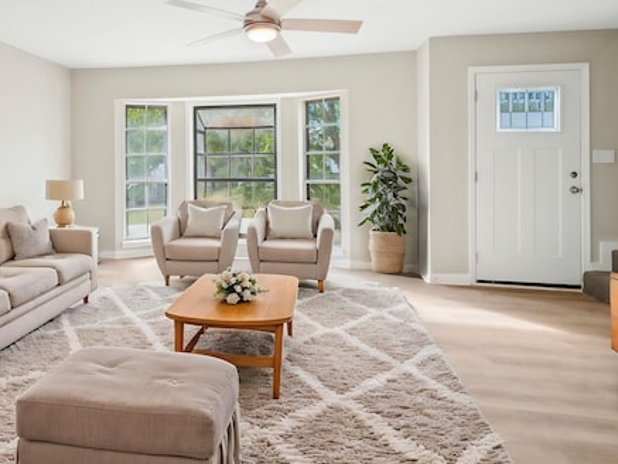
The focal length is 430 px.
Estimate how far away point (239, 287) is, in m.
2.797
